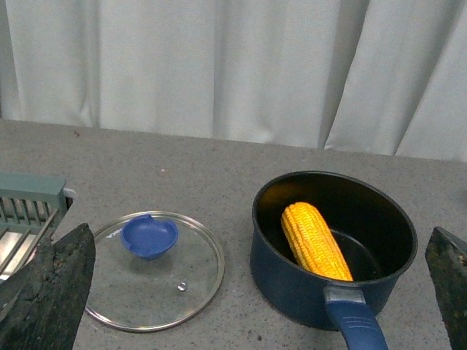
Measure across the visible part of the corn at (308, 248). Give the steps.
Real size ≈ 4.7 cm
Edges: (294, 256), (332, 237)
Apparent size = √((332 - 294)² + (256 - 237)²) = 42 px
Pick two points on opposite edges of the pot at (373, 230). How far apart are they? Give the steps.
Real size ≈ 14.0 cm
Edges: (253, 277), (391, 290)
Apparent size = √((391 - 253)² + (290 - 277)²) = 139 px
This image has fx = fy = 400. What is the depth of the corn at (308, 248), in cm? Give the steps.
Distance from the camera = focal length · real size / apparent size = 400 · 4.7 / 42 = 44.8 cm
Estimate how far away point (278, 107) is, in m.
0.670
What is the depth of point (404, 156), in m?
0.708
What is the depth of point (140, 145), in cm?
68.5
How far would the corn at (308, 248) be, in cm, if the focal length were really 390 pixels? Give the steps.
Distance from the camera = focal length · real size / apparent size = 390 · 4.7 / 42 = 43.6 cm
